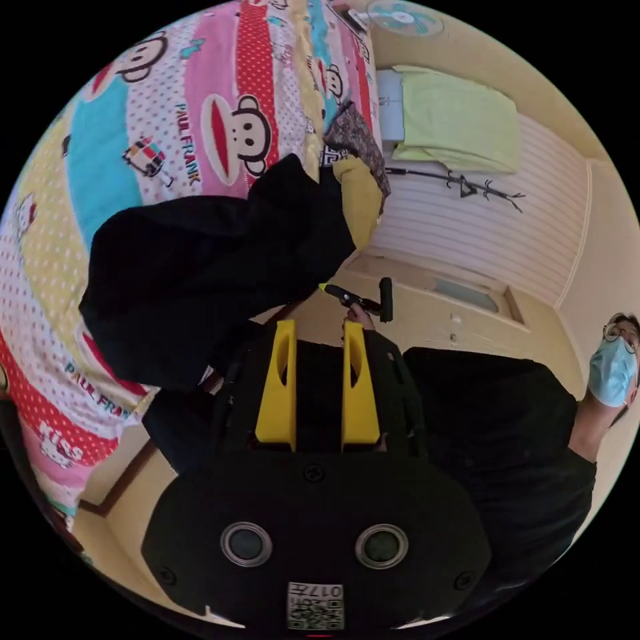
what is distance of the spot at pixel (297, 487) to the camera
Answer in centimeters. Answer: about 4.2 cm
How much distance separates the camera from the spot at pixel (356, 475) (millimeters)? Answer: about 45 mm
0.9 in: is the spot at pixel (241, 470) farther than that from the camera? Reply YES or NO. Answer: YES
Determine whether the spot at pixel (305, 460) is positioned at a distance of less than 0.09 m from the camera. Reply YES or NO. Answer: YES
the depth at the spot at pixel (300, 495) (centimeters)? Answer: about 4.0 cm
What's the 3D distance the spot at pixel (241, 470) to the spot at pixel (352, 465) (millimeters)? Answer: about 35 mm
